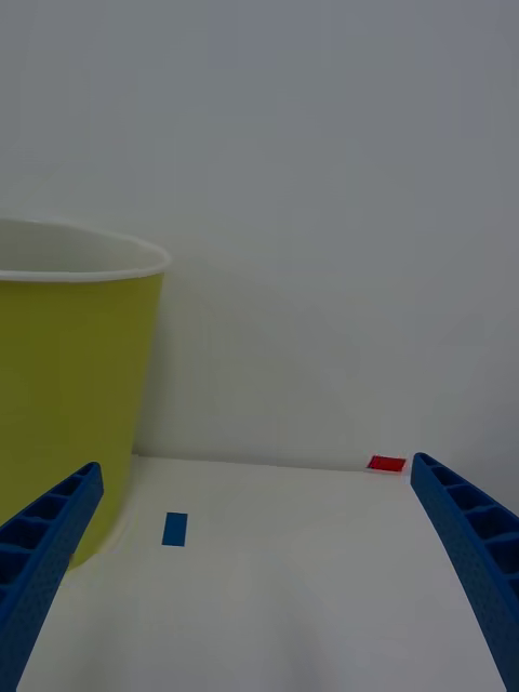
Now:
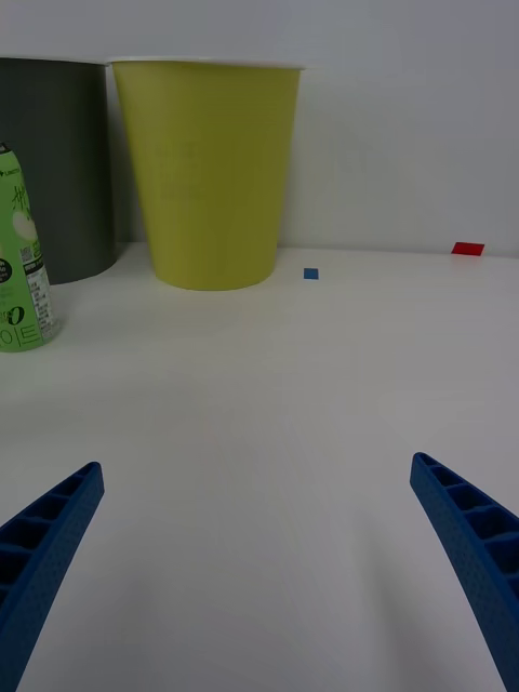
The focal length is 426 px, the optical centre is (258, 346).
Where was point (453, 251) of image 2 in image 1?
[370, 465]
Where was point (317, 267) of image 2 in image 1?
[186, 511]
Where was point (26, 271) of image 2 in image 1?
out of view
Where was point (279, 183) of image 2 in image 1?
[119, 421]
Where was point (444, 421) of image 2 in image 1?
out of view
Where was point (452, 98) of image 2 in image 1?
[369, 298]
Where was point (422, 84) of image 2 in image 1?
[333, 278]
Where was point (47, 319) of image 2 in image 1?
out of view
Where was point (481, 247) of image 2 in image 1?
[402, 461]
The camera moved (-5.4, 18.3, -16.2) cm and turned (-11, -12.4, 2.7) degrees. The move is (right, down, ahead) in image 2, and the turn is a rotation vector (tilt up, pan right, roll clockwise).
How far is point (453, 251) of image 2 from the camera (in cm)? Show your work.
Match in image 1: (370, 465)
Lens distortion: small
With the camera's turn undone = (370, 465) rotated by (11, 12.4, -2.7) degrees = (474, 379)
Shift in y = 379 − 251 = 128 px
Pixels from centre = 379 − 346 = 33 px
Depth = (focal length × move down − pixels from centre × move ahead) / shift = (426 × 18.3 − 33 × (-16.2)) / 128 = (7795.8 − (-534.6)) / 128 = 8330.4 / 128 = 65.1 cm
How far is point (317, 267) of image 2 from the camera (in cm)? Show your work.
Match in image 1: (186, 511)
Lens distortion: small
With the camera's turn undone = (186, 511) rotated by (11, 12.4, -2.7) degrees = (286, 422)
Shift in y = 422 − 267 = 155 px
Pixels from centre = 422 − 346 = 76 px
Depth = (focal length × move down − pixels from centre × move ahead) / shift = (426 × 18.3 − 76 × (-16.2)) / 155 = (7795.8 − (-1231.2)) / 155 = 9027 / 155 = 58.2 cm
